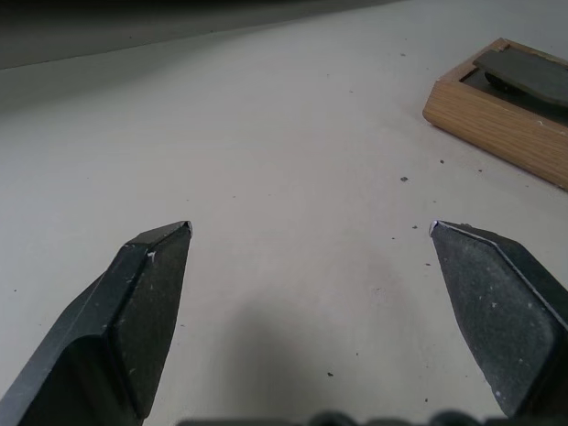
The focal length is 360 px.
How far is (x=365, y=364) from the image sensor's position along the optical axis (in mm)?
118

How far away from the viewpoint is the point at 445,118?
21.3 centimetres

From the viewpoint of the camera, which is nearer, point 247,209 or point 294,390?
point 294,390

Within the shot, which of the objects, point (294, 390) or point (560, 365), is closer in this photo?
point (560, 365)

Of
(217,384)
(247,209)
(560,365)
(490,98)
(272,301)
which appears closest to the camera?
(560,365)

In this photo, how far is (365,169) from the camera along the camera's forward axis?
0.635 ft

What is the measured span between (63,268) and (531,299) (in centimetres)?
14.0

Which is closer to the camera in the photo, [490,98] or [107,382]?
[107,382]

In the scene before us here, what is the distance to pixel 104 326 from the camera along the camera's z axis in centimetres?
5.9

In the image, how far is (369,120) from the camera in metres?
0.229

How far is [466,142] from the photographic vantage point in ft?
0.733

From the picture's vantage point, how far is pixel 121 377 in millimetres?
63

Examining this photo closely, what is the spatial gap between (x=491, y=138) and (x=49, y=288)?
0.732 ft

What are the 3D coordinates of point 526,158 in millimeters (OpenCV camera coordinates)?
(132, -30, 195)

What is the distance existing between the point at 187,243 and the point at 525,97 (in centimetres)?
20.8

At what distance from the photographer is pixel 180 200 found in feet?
0.525

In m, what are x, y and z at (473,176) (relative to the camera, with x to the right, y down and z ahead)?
(0.105, -0.020, 0.201)

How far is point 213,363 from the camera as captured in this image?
111mm

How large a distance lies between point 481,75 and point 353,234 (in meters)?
0.148

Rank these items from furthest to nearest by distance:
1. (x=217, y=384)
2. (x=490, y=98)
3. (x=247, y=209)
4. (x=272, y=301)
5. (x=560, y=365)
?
(x=490, y=98) > (x=247, y=209) > (x=272, y=301) > (x=217, y=384) > (x=560, y=365)

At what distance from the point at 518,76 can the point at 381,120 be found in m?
0.077

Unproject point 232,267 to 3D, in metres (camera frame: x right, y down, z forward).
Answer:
(-0.020, 0.021, 0.138)

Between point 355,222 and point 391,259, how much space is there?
2.4 cm
